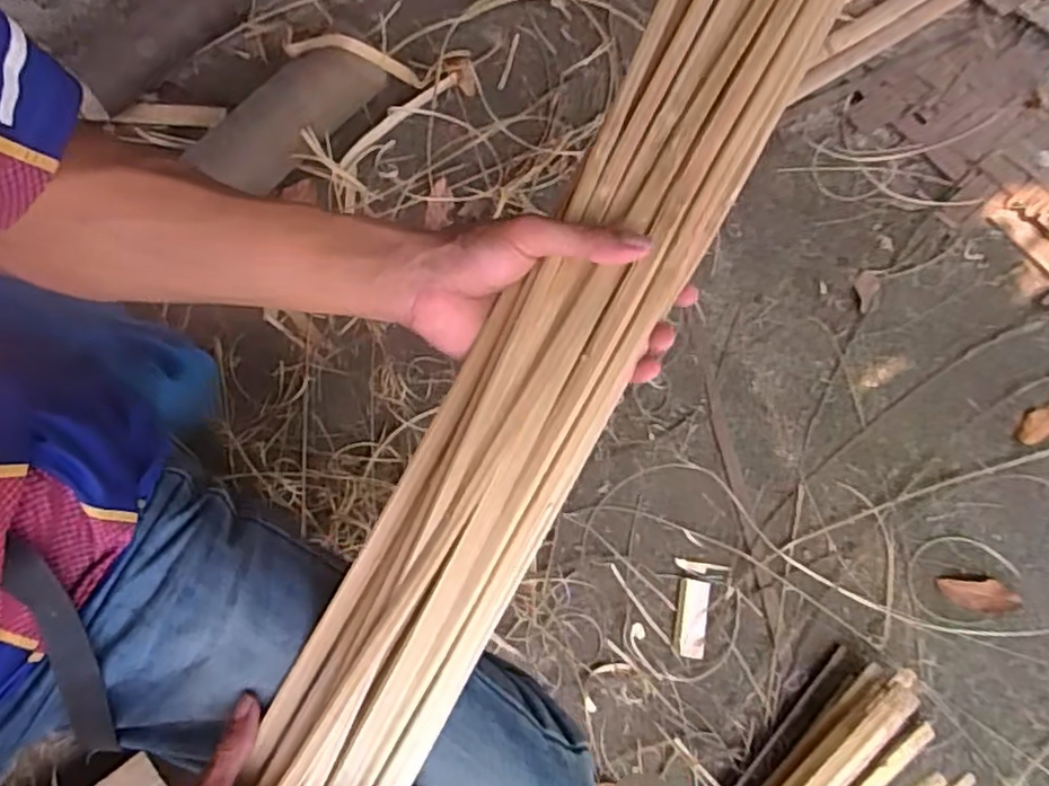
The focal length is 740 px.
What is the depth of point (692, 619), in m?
0.720
